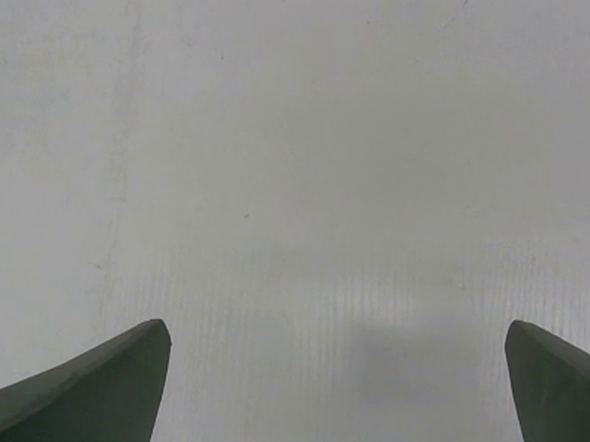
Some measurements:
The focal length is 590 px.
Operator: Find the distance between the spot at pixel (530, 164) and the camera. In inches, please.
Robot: 12.5 in.
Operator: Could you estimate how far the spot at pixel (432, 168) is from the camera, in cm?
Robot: 33.1 cm.
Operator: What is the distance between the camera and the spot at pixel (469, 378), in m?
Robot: 0.304 m.
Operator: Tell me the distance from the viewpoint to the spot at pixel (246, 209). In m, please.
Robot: 0.352 m.
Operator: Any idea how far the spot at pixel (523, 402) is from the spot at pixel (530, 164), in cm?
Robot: 21.5 cm.
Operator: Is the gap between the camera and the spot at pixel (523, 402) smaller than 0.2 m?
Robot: Yes.
